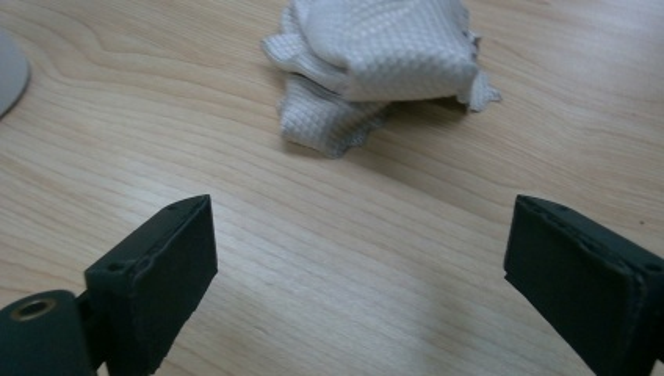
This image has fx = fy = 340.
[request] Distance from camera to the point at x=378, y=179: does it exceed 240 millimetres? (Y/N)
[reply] N
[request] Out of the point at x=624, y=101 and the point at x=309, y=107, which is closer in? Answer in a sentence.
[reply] That would be the point at x=309, y=107.
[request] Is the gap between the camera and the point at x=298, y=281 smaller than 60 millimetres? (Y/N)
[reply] N
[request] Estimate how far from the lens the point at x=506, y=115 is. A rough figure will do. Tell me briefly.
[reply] Depth: 164 millimetres.
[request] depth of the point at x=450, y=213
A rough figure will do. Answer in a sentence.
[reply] The point at x=450, y=213 sits about 135 millimetres away.
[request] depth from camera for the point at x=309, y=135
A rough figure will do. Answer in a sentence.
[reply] The depth is 145 millimetres.
